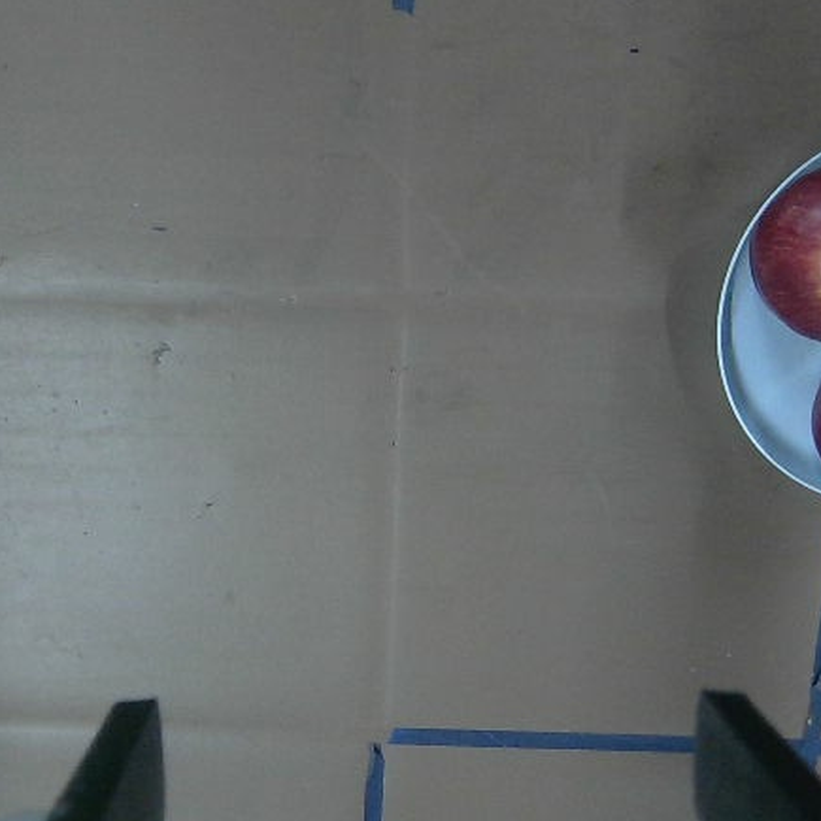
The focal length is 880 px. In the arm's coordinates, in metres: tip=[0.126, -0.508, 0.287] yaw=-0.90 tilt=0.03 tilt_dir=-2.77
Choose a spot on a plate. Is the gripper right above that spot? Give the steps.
Plate: at (750, 353)
Spot straight below the gripper: (391, 442)
Error right in the image ≈ 0.175 m
Error up in the image ≈ 0.042 m
Image right, in the arm's axes = (cos(yaw), sin(yaw)) = (cos(-0.90), sin(-0.90)) = (0.622, -0.783)
Image up, in the arm's axes = (-sin(yaw), cos(yaw)) = (0.783, 0.622)
Move = error right × image right + error up × image up = 0.175 × (0.622, -0.783) + 0.042 × (0.783, 0.622) = (0.142, -0.111) m
New position = tip + move = (0.126, -0.508) + (0.142, -0.111) = (0.268, -0.619) m
Length of the move = √(0.142² + (-0.111)²) = 0.180 m
Lined up (within 0.02 m)? 0.180 ≥ 0.02, so no
